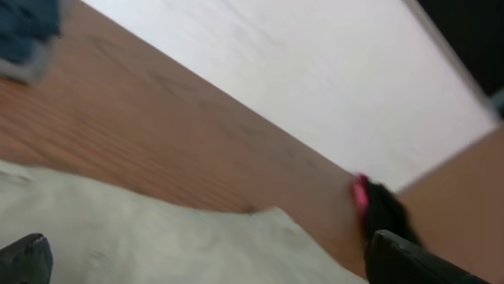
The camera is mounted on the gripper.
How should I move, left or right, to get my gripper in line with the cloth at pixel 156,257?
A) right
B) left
B) left
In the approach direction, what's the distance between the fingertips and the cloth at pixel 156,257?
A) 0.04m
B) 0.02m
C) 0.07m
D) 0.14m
D) 0.14m
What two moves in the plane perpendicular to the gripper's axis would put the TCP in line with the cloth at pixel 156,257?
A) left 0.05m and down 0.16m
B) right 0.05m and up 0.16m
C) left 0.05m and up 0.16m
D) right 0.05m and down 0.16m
A) left 0.05m and down 0.16m
